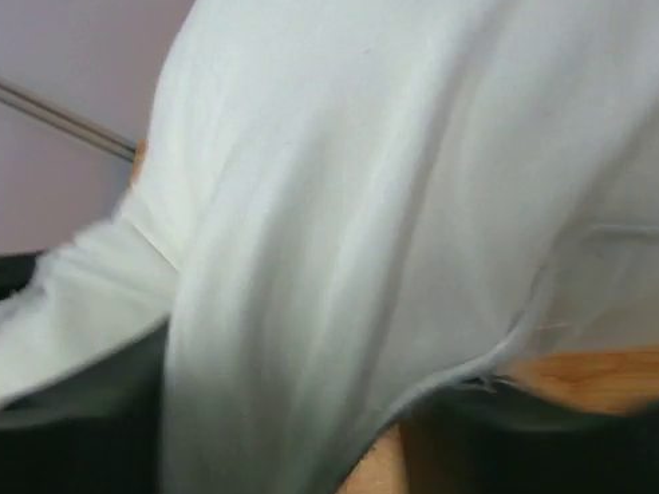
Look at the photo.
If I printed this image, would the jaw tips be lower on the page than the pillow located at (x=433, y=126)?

yes

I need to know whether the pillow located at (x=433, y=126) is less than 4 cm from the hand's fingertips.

no

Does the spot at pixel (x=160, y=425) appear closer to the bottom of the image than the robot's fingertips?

yes

